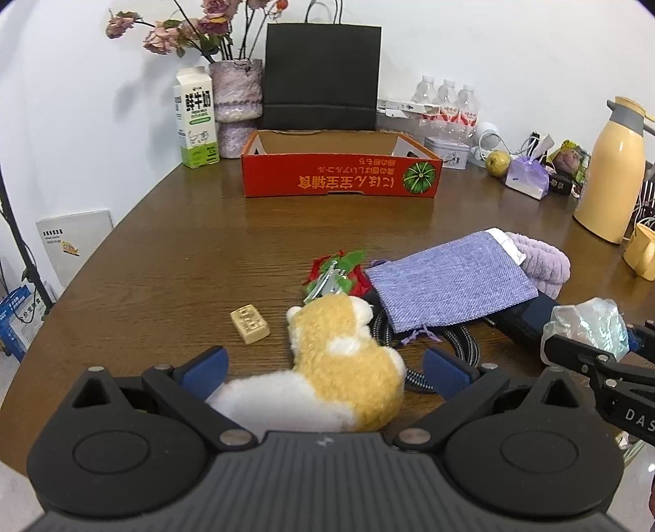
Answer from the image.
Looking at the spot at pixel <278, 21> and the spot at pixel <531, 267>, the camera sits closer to the spot at pixel <531, 267>.
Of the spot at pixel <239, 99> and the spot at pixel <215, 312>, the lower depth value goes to the spot at pixel <215, 312>.
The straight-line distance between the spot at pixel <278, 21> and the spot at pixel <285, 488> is 33 inches.
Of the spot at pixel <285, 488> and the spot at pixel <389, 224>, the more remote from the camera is the spot at pixel <389, 224>.
